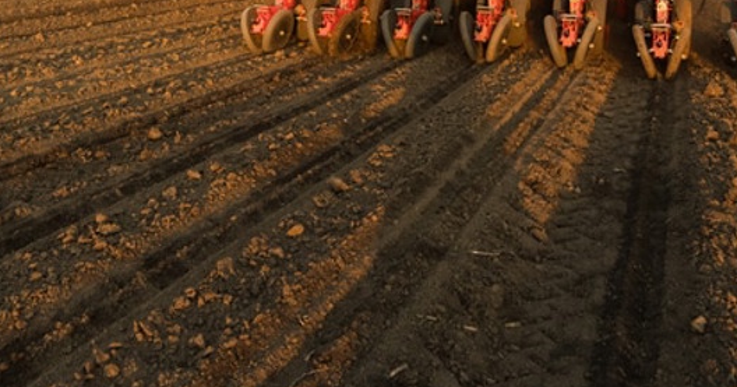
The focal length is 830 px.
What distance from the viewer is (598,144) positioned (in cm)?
525

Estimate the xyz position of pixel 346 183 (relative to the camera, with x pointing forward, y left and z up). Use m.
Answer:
(4.13, 0.12, 0.05)

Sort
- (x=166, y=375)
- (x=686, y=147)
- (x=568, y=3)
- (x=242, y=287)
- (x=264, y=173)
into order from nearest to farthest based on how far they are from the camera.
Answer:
(x=166, y=375) → (x=242, y=287) → (x=264, y=173) → (x=686, y=147) → (x=568, y=3)

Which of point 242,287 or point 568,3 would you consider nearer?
point 242,287

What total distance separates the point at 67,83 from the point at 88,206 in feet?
9.05

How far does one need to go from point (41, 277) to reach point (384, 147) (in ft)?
7.61

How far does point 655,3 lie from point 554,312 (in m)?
5.14

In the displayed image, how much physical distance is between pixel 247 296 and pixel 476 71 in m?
4.78

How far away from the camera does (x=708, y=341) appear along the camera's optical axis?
2889mm

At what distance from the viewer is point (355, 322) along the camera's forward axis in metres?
2.84

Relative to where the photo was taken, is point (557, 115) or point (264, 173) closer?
point (264, 173)

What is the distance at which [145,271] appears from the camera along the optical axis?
3.05 m

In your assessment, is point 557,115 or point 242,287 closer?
point 242,287

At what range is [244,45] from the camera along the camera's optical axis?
8.21 m

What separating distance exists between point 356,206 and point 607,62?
490cm

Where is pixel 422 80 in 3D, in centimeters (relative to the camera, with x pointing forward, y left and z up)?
(681, -41, 93)

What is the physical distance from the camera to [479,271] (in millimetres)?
3303

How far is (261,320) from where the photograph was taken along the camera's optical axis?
277 cm

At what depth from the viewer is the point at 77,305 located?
2.77m

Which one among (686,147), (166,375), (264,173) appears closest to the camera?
(166,375)

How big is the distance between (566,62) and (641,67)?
765mm

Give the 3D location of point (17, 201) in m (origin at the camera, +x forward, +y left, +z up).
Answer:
(3.63, 1.61, -0.04)

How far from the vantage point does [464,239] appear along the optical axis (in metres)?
3.58
